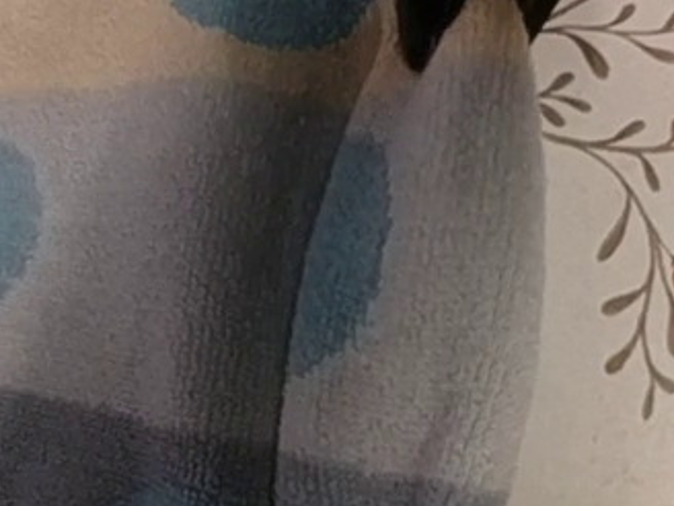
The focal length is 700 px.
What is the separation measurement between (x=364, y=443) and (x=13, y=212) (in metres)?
0.09

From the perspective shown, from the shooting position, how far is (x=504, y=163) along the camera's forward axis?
10.0 cm

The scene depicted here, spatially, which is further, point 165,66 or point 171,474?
point 165,66

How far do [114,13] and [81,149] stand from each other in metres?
0.04

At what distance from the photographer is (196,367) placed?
4.77 inches

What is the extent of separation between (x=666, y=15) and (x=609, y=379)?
0.08m

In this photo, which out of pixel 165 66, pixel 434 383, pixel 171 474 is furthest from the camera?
pixel 165 66

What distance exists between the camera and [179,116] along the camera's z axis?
0.449 feet

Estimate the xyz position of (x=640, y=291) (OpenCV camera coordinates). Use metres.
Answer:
(0.054, 0.007, 0.116)

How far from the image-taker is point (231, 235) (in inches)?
5.00

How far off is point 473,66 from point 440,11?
0.01 meters

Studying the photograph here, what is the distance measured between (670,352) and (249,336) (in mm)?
74

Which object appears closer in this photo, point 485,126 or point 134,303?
point 485,126

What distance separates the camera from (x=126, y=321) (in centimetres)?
12.7

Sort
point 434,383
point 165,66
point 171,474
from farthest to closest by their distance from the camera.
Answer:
point 165,66 > point 171,474 > point 434,383

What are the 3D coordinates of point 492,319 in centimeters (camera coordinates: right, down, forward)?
(2.2, 0.9, 9.7)

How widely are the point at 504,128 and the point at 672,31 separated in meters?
0.06

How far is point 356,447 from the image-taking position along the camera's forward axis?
0.327 ft

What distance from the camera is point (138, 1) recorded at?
15.2 centimetres

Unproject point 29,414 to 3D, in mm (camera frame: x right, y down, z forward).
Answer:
(-61, 31, 127)

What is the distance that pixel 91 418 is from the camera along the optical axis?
0.12 meters

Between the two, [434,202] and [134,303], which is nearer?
[434,202]

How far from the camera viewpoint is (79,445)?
123 mm
